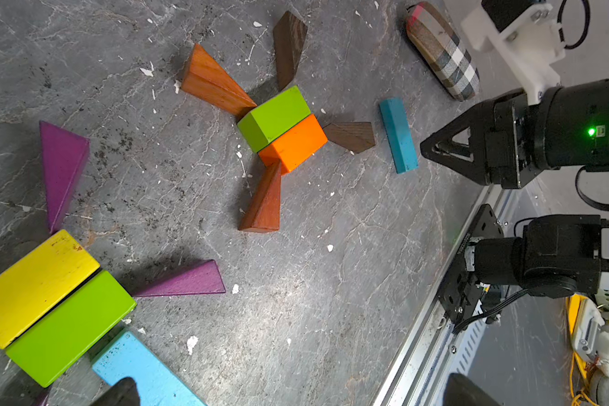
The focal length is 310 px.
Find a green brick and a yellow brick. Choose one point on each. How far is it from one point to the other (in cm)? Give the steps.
Green brick: at (46, 351), depth ≈ 17.0 cm
Yellow brick: at (19, 297), depth ≈ 16.6 cm
Offset across the image ≈ 3.1 cm
Depth offset = 17.0 - 16.6 = 0.4 cm
Straight-line distance = √(offset across the image² + depth offset²) = √(3.1² + 0.4²) = 3.1 cm
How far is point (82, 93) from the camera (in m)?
0.22
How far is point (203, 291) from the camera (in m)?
0.22
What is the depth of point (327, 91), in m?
0.35
